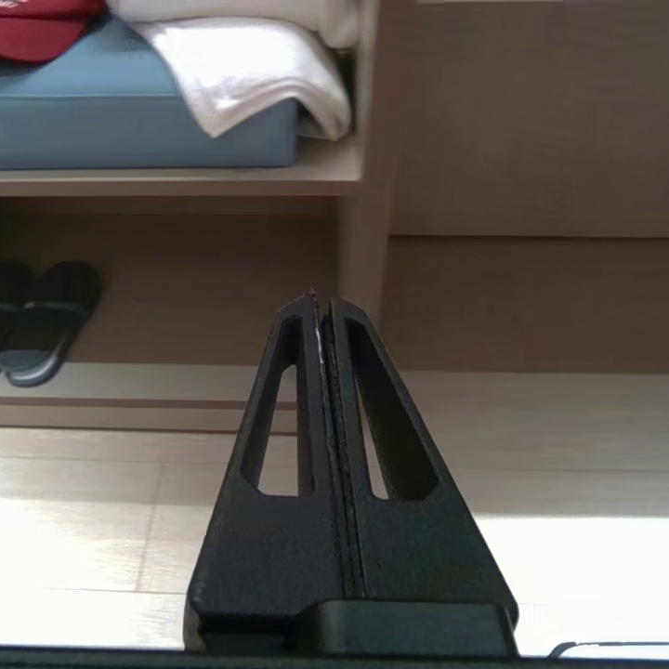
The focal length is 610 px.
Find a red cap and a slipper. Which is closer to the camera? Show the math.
Red cap: pixel (24, 31), depth ≈ 64.9 cm
Slipper: pixel (65, 294), depth ≈ 101.6 cm
Depths: 64.9 < 101.6
Answer: red cap
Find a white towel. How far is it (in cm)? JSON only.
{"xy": [247, 63], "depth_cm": 60.4}
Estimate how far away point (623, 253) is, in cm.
120.9
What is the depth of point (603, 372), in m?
0.999
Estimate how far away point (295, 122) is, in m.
0.630
